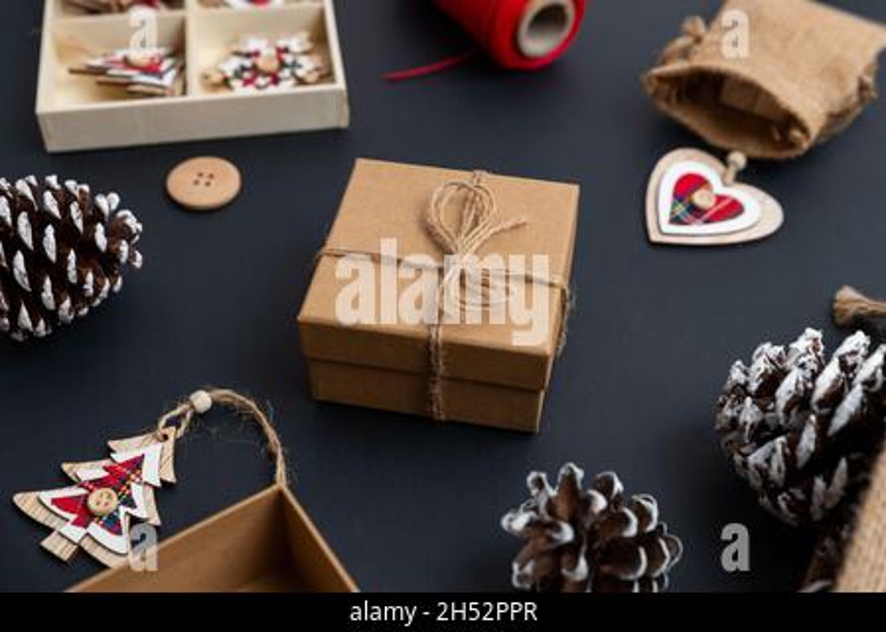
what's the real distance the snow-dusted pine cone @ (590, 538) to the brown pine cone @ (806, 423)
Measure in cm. Somewhere around 7.8cm.
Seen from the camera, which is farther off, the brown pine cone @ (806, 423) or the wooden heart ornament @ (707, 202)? That would be the wooden heart ornament.
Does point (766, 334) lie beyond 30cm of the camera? Yes
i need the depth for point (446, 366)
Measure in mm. Point (446, 366) sits about 552mm away.
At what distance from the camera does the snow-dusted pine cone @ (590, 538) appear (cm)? Looks like 50.8cm.
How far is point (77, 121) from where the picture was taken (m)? About 0.649m from the camera.
